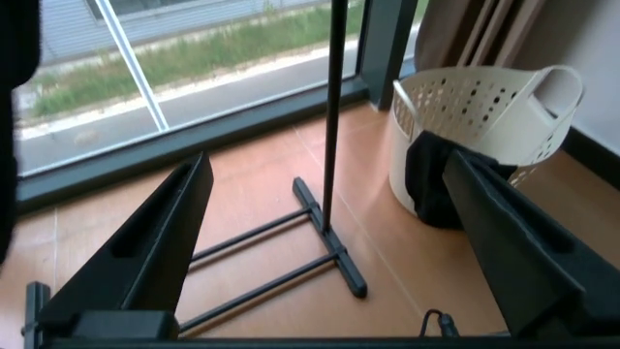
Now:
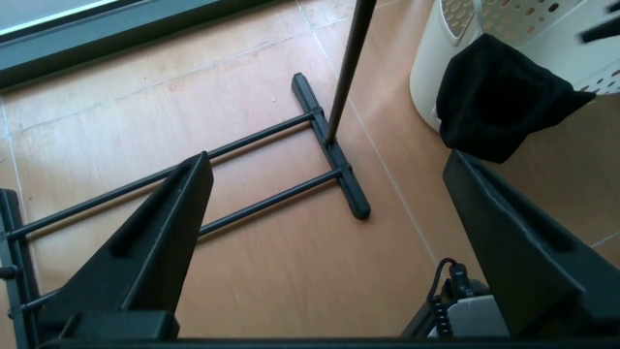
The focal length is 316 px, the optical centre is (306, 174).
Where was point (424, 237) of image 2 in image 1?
[419, 310]
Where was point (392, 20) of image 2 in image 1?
[369, 137]
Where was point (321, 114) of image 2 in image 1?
[317, 207]
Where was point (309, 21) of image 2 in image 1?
[305, 142]
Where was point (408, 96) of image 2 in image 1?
[390, 192]
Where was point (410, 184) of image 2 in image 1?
[399, 263]
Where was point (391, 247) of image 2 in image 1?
[389, 321]
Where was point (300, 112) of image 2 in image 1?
[300, 207]
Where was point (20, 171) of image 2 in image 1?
[58, 268]
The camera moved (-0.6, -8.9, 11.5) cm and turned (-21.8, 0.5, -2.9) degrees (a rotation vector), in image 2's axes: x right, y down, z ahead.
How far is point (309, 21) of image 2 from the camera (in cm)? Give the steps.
In image 1: (305, 142)
Lens distortion: small
With the camera's turn undone = (305, 142) rotated by (21.8, -0.5, 2.9) degrees = (307, 9)
Disparity in y = 9 − 21 = -12 px
Pixels from centre = 9 − 174 = -165 px
Depth = (focal length × move down − pixels from centre × move ahead) ÷ disparity = (316 × (-8.9) − (-165) × 11.5) ÷ (-12) = (-2812.4 − (-1897.5)) ÷ (-12) = -914.9 ÷ (-12) = 76.2 cm
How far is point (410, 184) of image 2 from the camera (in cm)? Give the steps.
In image 1: (399, 263)
Lens distortion: small
With the camera's turn undone = (399, 263) rotated by (21.8, -0.5, 2.9) degrees = (391, 145)
Disparity in y = 145 − 184 = -39 px
Pixels from centre = 145 − 174 = -29 px
Depth = (focal length × move down − pixels from centre × move ahead) ÷ disparity = (316 × (-8.9) − (-29) × 11.5) ÷ (-39) = (-2812.4 − (-333.5)) ÷ (-39) = -2478.9 ÷ (-39) = 63.6 cm
